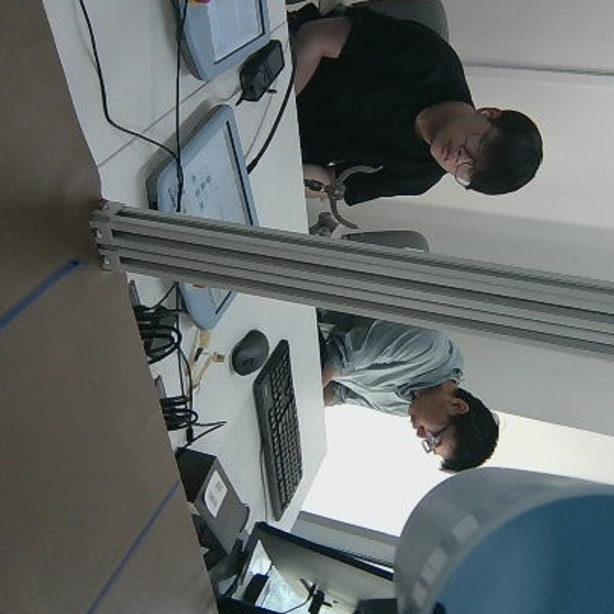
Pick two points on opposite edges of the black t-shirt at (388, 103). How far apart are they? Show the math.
True size ≈ 39.1 cm
Endpoints: (354, 164), (431, 30)
Size in pixels = √((431 − 354)² + (164 − 30)²) = 155 px
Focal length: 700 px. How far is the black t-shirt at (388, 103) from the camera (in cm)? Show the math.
Depth = focal length × true size / size in pixels = 700 × 39.1 / 155 = 176.6 cm
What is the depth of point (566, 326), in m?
0.563
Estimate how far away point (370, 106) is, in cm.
172.9
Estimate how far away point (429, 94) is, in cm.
168.6
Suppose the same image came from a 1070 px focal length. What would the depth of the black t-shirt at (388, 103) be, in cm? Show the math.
Depth = focal length × true size / size in pixels = 1070 × 39.1 / 155 = 269.9 cm
